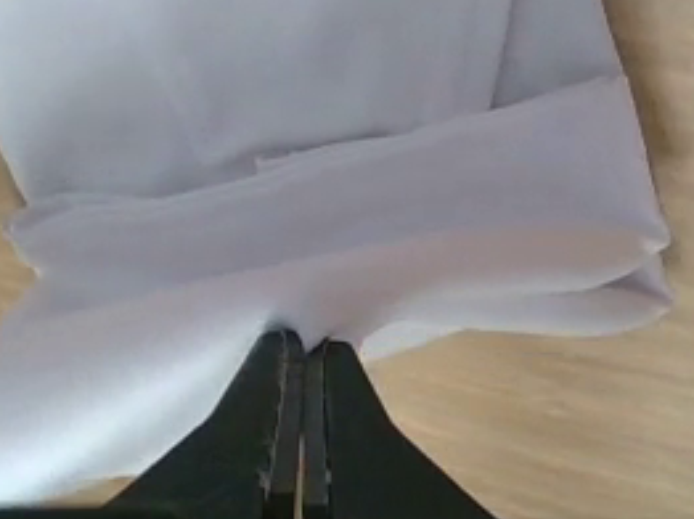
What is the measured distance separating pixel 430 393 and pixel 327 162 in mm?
99

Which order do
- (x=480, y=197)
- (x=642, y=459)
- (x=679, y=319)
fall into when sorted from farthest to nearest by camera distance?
(x=642, y=459), (x=679, y=319), (x=480, y=197)

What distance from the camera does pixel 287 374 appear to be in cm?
11.9

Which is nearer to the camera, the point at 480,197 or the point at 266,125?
the point at 480,197

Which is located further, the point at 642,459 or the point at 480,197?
the point at 642,459

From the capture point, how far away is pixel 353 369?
0.121m

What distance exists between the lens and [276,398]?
0.361 ft

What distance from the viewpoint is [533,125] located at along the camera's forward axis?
24.7cm

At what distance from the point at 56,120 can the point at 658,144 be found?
17.6 centimetres

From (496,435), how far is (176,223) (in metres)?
0.123

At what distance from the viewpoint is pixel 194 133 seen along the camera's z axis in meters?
0.295

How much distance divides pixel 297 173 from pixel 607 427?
123 mm

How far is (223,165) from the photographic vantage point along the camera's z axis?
296 millimetres

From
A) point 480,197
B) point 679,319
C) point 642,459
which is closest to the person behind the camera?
point 480,197

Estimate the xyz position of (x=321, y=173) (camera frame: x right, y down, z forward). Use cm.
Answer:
(-0.7, -2.3, 27.2)

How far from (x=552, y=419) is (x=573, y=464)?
0.019m

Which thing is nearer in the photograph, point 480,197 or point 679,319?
point 480,197

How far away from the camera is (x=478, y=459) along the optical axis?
34.5 centimetres

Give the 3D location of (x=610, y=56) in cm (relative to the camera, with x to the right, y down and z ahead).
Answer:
(6.1, -4.7, 23.9)

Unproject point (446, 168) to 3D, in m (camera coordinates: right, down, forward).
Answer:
(0.024, -0.023, 0.257)

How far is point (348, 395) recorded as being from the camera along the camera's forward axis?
0.111m

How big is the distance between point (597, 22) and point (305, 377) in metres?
0.147

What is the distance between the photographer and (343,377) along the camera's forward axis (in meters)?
0.118
